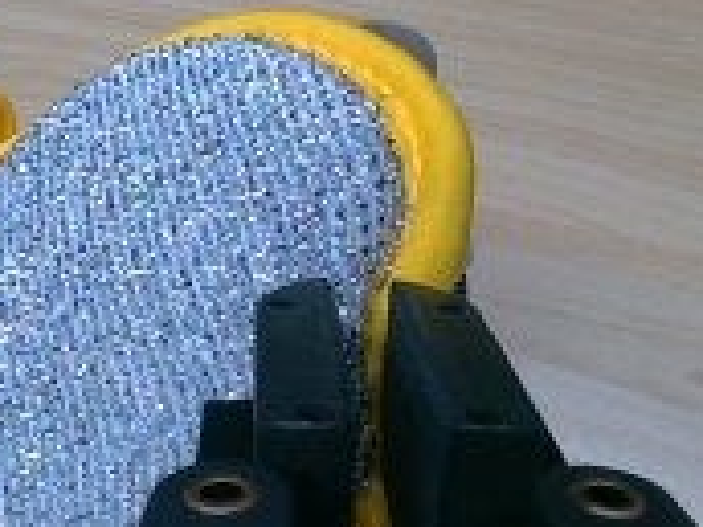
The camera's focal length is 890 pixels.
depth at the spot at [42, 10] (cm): 36.8
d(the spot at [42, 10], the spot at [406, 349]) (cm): 32.7
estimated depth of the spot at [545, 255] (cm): 27.3
